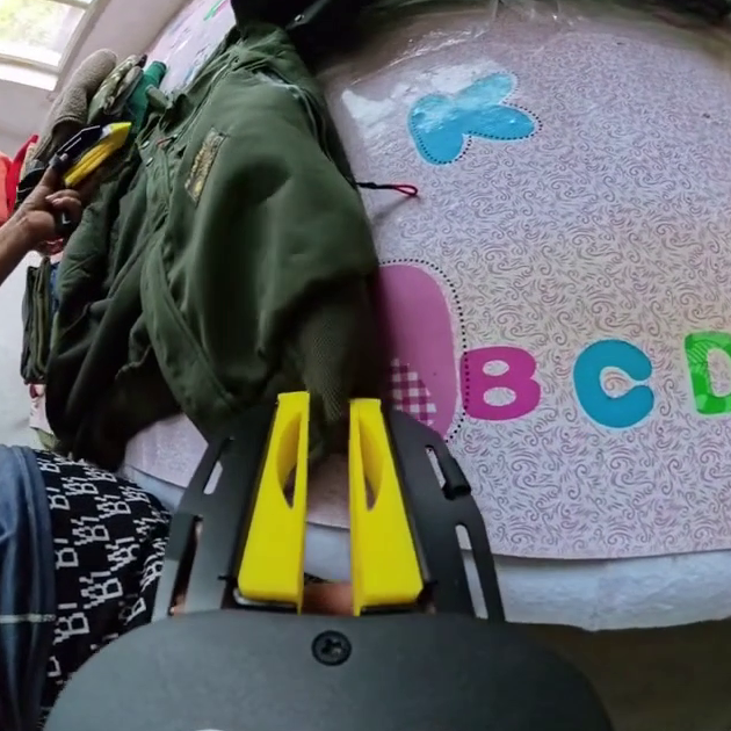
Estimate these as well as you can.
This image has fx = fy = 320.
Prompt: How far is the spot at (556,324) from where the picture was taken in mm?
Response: approximately 209 mm

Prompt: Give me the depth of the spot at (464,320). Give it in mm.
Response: approximately 241 mm

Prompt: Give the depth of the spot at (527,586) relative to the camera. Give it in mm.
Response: approximately 184 mm

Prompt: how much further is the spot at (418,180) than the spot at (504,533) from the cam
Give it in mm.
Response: approximately 73 mm

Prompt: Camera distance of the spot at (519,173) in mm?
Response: approximately 229 mm

